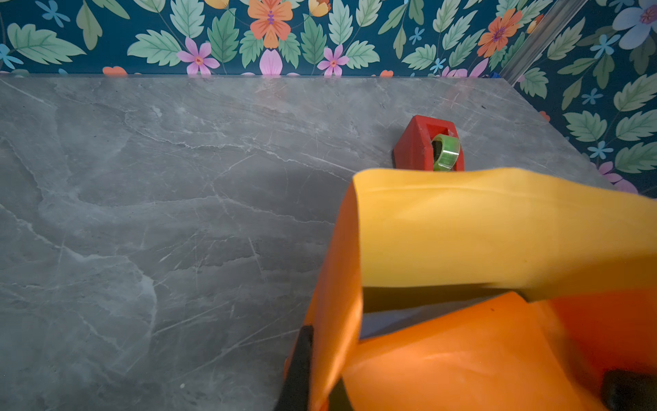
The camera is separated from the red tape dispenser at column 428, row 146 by 280 millimeters.
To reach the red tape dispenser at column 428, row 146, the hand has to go right.
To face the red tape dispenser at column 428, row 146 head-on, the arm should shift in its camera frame up.
